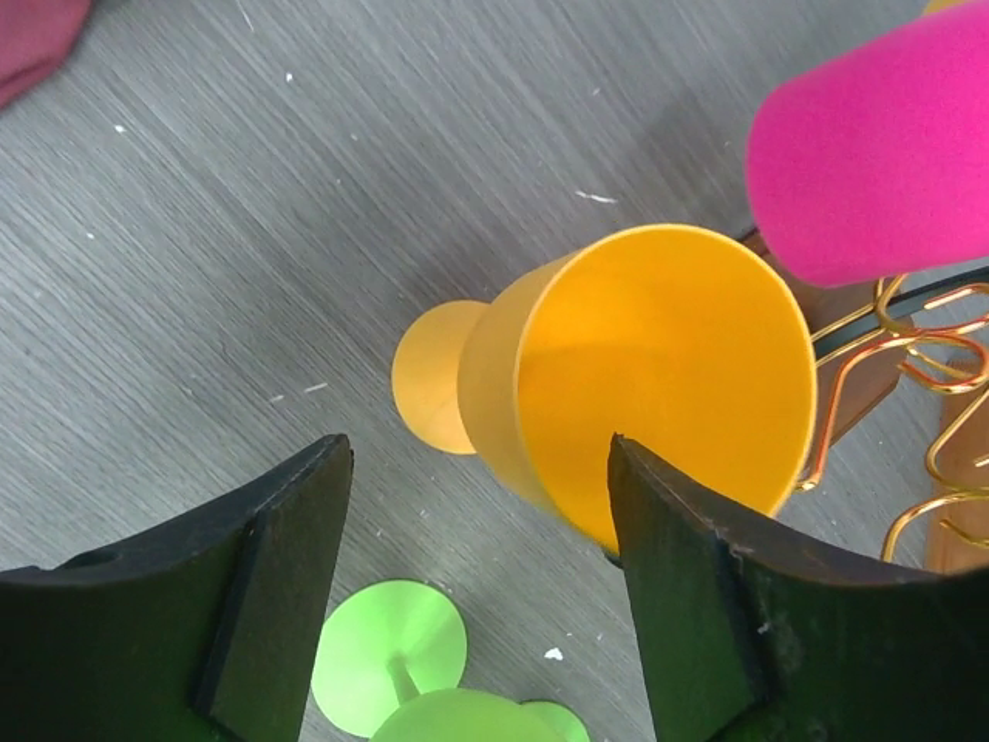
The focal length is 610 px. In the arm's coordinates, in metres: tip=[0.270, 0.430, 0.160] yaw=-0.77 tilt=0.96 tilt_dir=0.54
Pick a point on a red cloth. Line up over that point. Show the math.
Red cloth: pixel (39, 30)
Going straight down, the gripper lands at: (477, 450)
Error right in the image: about -0.131 m
Error up in the image: about 0.149 m
Image right, in the arm's axes = (cos(yaw), sin(yaw)) = (cos(-0.77), sin(-0.77)) = (0.718, -0.696)
Image up, in the arm's axes = (-sin(yaw), cos(yaw)) = (0.696, 0.718)
Move = error right * image right + error up * image up = -0.131 * (0.718, -0.696) + 0.149 * (0.696, 0.718) = (0.010, 0.198) m
New position = tip + move = (0.270, 0.430) + (0.010, 0.198) = (0.280, 0.628) m
Distance to move = sqrt(0.010^2 + 0.198^2) = 0.198 m
Already lined up (within 0.02 m)? 0.198 >= 0.02, so no
